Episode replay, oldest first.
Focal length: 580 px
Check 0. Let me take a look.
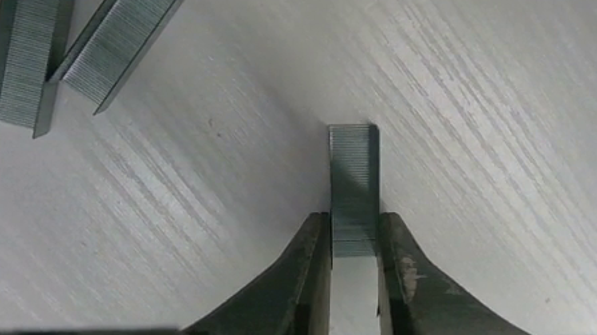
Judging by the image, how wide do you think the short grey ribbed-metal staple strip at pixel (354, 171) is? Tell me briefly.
About 0.012 m across.
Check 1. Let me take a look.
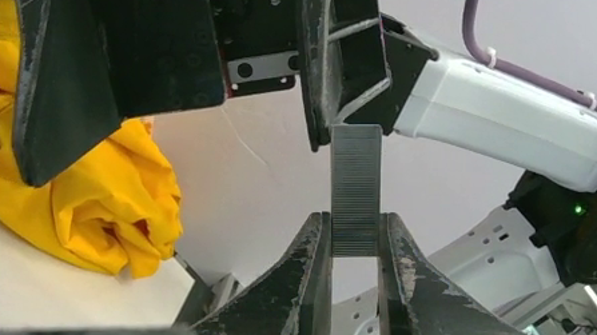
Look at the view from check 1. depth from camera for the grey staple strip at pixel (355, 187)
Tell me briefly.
The grey staple strip at pixel (355, 187) sits about 0.143 m away.
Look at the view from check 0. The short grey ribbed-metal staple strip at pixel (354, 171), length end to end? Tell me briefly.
Somewhere around 0.035 m.
